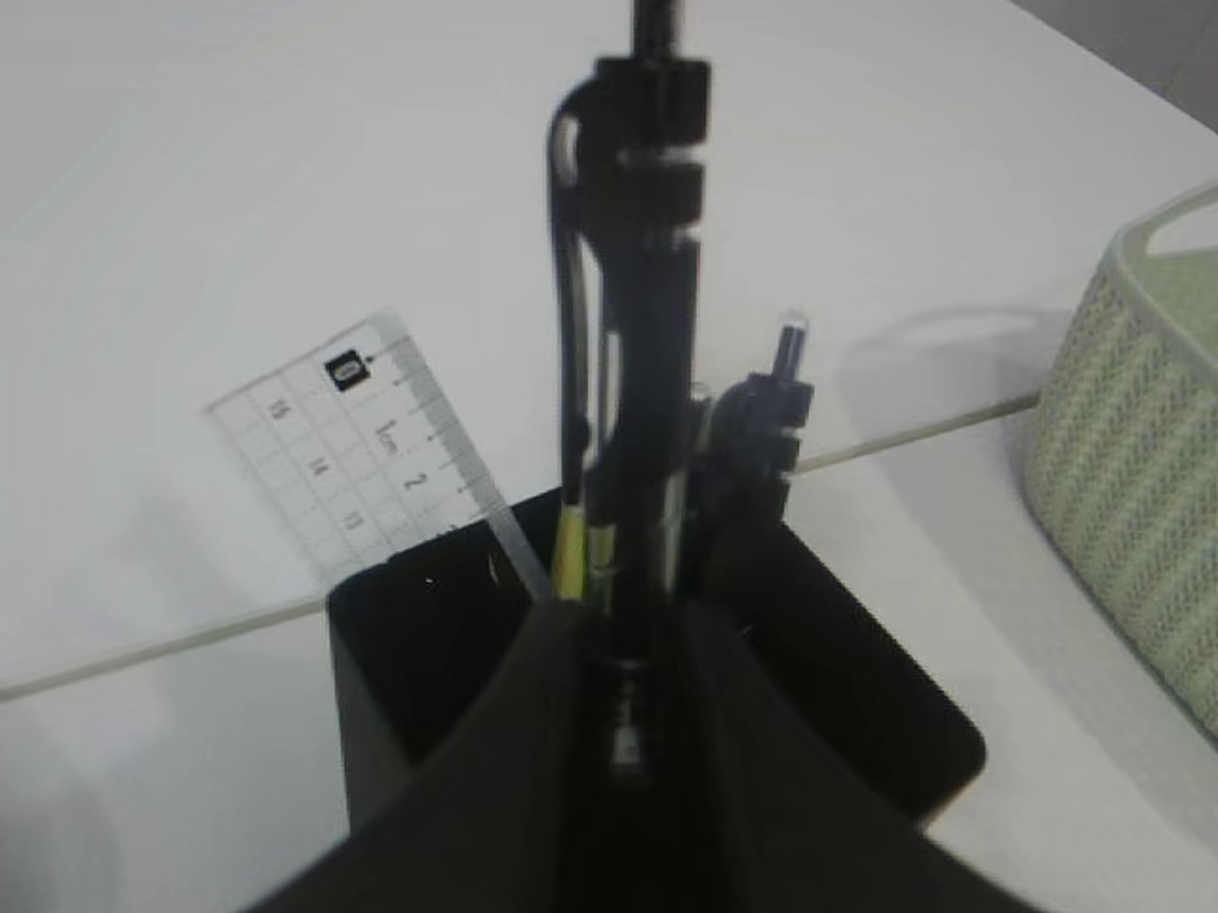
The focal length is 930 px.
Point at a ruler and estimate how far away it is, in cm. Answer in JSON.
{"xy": [372, 459], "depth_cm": 13.6}
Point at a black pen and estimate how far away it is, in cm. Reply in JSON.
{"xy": [638, 364], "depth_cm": 9.4}
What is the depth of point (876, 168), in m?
0.47
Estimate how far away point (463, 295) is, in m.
0.35
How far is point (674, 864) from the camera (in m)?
0.10
